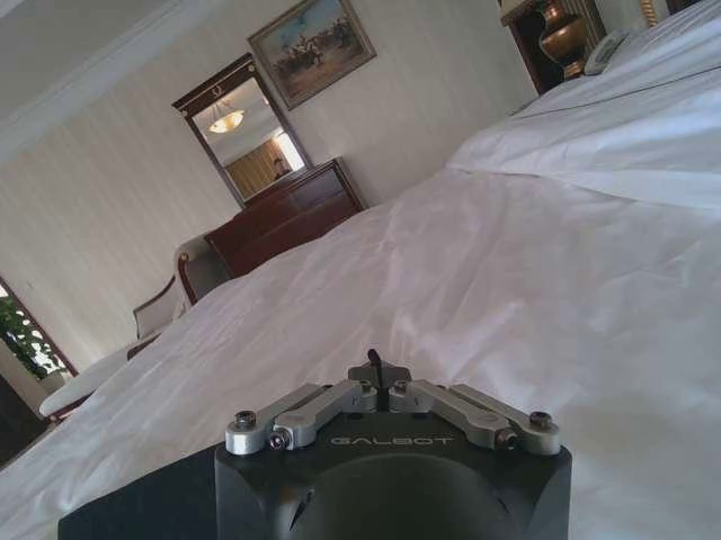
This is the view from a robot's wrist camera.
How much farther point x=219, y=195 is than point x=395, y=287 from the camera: 3.06 meters.
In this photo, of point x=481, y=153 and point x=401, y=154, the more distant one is point x=401, y=154.
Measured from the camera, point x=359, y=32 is 3.32 meters away.
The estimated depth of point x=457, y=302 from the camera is 0.45 meters.
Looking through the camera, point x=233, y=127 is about 3.54 meters away.
